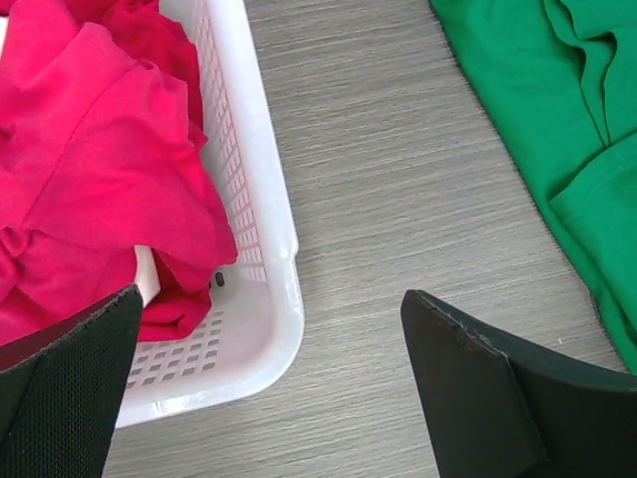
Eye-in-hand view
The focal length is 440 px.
the green cloth at (545,43) or the basket at (244,347) nearest fingertips = the basket
